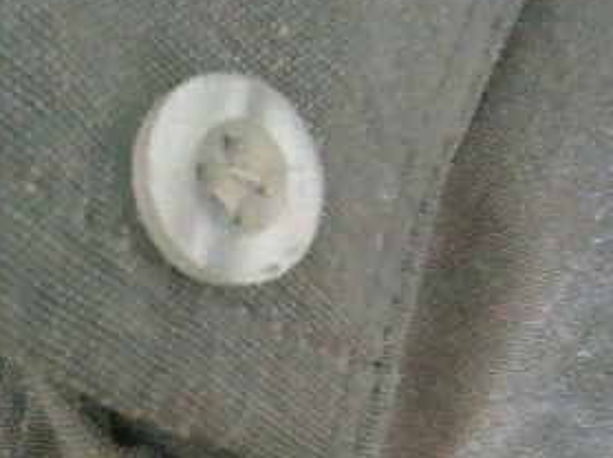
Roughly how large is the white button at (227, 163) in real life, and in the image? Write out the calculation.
True span ≈ 1.4 cm
Endpoints: (227, 73), (227, 282)
Span in the image = 282 - 73 = 209 px
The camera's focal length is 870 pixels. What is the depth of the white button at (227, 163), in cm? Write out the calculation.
Distance = focal length * true span / span in the image = 870 * 1.4 / 209 = 5.8 cm
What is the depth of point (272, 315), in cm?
6.3
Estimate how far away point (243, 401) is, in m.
0.062
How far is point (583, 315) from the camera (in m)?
0.092
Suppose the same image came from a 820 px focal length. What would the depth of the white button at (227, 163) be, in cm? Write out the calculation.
Distance = focal length * true span / span in the image = 820 * 1.4 / 209 = 5.5 cm
